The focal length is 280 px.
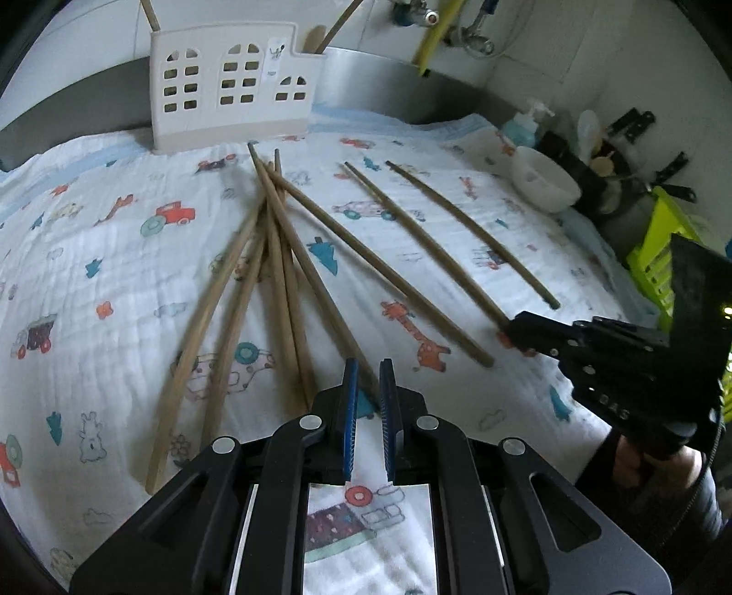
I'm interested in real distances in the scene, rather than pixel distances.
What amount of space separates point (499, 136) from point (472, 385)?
42.8 centimetres

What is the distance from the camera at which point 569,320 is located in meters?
0.22

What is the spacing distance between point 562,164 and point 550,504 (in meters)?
0.54

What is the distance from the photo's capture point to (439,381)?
0.15 metres

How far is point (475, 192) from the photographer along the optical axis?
0.31m

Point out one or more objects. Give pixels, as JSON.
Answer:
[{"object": "lime-green basket", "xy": [659, 261]}]

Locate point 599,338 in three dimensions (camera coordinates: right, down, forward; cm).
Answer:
(15.1, 2.8, 13.8)

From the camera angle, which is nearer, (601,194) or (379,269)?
(379,269)

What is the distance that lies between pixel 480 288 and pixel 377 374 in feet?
0.36

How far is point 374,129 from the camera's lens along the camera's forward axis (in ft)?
1.20

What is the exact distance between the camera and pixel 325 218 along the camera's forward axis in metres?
0.19

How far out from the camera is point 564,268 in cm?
27.9

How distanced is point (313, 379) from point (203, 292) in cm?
8.0

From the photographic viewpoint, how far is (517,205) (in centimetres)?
33.6

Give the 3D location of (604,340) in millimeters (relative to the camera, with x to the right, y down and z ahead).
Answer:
(153, 29, 134)

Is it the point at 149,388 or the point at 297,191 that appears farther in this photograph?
the point at 297,191

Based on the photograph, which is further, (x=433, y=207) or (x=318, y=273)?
(x=433, y=207)

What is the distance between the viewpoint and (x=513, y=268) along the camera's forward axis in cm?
23.9
